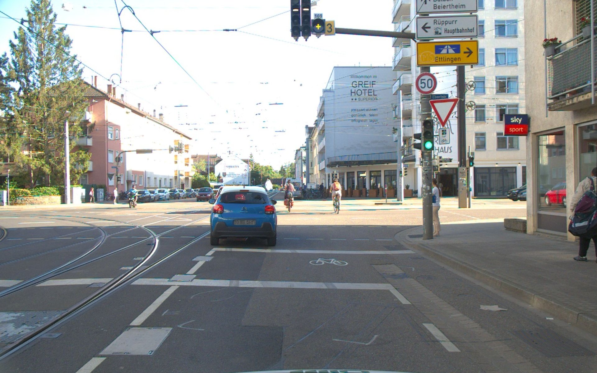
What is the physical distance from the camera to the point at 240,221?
40.0 ft

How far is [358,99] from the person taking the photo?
212 feet

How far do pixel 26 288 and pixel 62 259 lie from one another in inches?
127

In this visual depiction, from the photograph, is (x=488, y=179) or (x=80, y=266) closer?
(x=80, y=266)

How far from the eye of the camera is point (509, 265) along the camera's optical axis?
8775mm

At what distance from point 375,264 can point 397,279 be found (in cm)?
162

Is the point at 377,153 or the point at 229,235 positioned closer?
the point at 229,235

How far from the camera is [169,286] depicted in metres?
7.77

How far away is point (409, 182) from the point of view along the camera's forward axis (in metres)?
57.7

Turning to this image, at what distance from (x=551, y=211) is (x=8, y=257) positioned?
1300 cm

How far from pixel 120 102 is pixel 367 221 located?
2169 inches

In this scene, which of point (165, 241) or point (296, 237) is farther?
point (296, 237)

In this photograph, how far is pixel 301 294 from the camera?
7.48m

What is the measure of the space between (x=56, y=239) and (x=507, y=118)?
13.5m

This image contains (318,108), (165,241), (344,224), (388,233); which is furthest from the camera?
(318,108)

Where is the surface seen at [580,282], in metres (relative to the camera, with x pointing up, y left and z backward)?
(-1.33, -3.93, -7.13)

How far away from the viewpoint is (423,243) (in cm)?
1259

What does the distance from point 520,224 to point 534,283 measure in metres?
7.74

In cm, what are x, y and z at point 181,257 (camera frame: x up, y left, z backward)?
(-151, 262, -1074)

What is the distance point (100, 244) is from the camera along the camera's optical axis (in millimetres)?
13423

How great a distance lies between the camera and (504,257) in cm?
966

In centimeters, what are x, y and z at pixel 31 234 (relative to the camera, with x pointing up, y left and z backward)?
(-165, 918, -1694)

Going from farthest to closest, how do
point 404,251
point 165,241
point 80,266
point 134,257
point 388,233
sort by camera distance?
1. point 388,233
2. point 165,241
3. point 404,251
4. point 134,257
5. point 80,266
